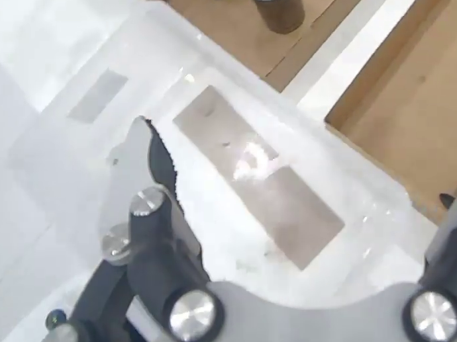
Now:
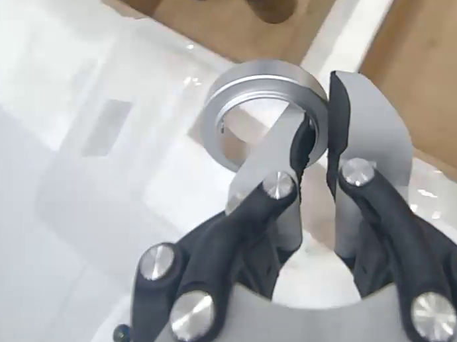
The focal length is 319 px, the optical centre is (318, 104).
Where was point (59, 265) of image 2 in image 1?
[6, 237]
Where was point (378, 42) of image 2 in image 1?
[371, 67]
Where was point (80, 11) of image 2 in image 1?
out of view
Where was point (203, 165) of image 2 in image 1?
[182, 152]
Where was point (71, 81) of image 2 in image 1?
[73, 48]
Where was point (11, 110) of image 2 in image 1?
[6, 64]
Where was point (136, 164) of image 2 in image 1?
[116, 139]
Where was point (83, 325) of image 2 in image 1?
[17, 305]
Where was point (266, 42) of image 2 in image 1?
[268, 49]
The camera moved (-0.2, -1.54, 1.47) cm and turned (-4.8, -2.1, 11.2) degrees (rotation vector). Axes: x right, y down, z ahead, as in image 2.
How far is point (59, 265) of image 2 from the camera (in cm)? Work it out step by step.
In image 1: (6, 237)
Lens distortion: too large to triangulate
Depth by eye ≈ 113.7 cm
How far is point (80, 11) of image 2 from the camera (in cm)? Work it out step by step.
In image 1: out of view, so can't triangulate
Depth by eye ≈ 40.7 cm
